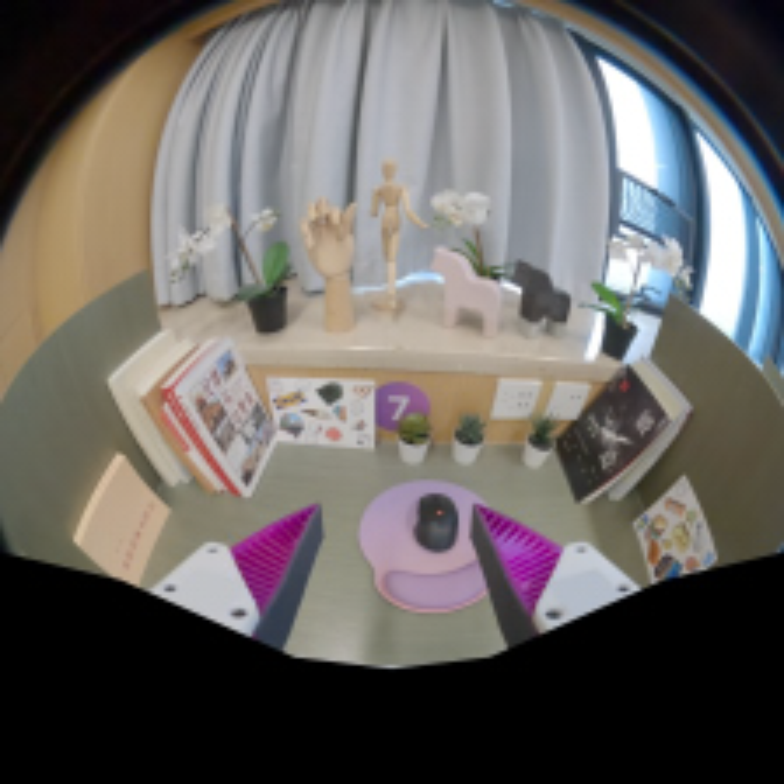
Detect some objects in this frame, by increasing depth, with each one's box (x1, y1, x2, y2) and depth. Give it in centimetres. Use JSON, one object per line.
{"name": "black computer mouse", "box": [413, 494, 458, 553], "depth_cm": 42.1}
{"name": "book", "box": [556, 360, 690, 504], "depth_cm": 43.9}
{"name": "book", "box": [161, 340, 276, 497], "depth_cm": 44.3}
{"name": "wooden hand model", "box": [301, 200, 357, 332], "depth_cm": 46.7}
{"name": "wooden mannequin figure", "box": [371, 161, 427, 312], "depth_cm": 50.4}
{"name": "black animal figurine", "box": [511, 262, 570, 336], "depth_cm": 51.0}
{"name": "small potted plant", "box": [172, 206, 290, 332], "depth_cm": 51.9}
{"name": "pink horse figurine", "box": [430, 248, 500, 336], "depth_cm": 52.9}
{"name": "small potted plant", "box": [399, 413, 430, 466], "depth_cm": 54.7}
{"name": "white orchid pot", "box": [522, 438, 553, 469], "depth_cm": 55.1}
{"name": "small potted plant", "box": [522, 413, 556, 469], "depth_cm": 55.3}
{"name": "small potted plant", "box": [452, 413, 486, 466], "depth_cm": 55.7}
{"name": "white orchid pot", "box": [399, 441, 430, 466], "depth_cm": 56.1}
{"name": "white orchid pot", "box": [452, 438, 483, 466], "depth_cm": 56.2}
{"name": "purple round sign", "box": [374, 382, 430, 430], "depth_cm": 57.2}
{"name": "sticker sheet", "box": [266, 378, 374, 448], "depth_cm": 58.2}

